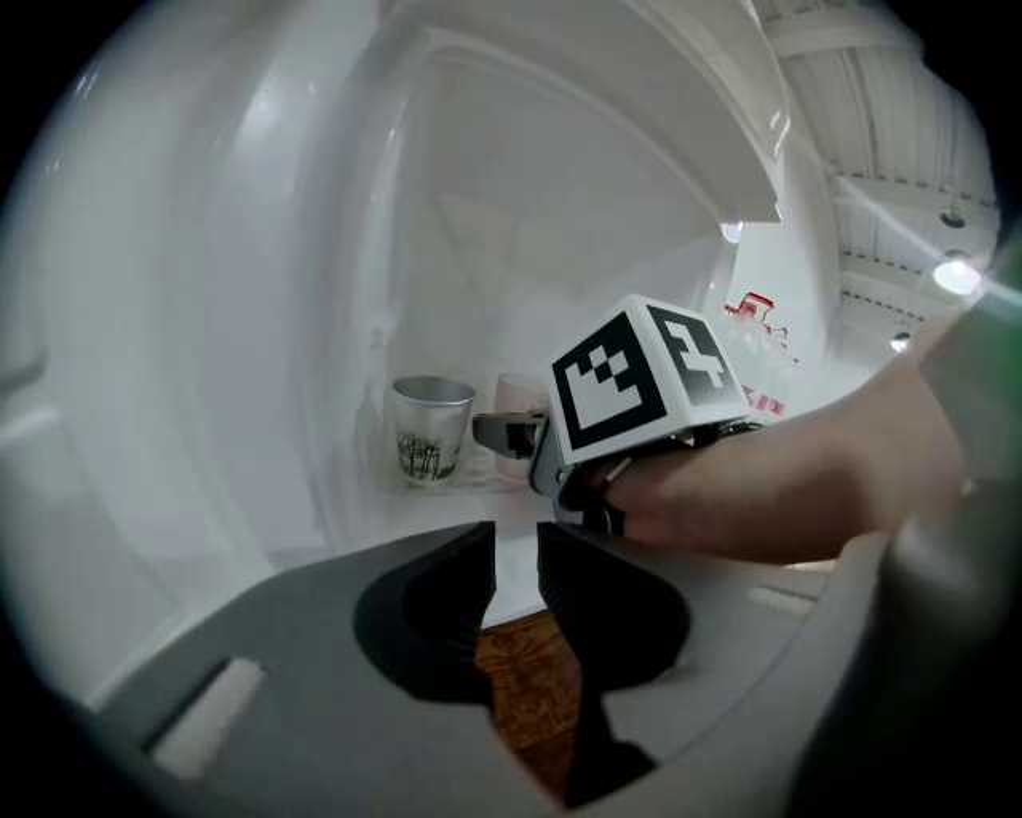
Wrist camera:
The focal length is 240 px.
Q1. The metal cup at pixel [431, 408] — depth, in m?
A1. 0.176 m

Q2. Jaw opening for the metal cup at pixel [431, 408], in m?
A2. 0.056 m

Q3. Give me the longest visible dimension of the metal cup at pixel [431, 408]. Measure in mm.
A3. 103 mm

